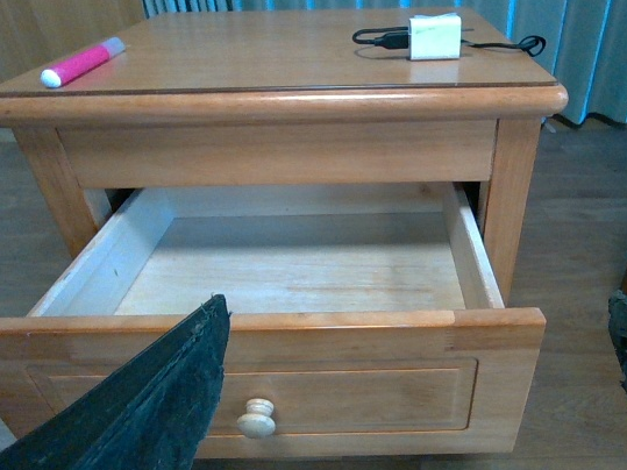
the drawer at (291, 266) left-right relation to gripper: left
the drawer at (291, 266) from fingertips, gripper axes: 9.6 cm left; 23.4 cm down; 31.5 cm forward
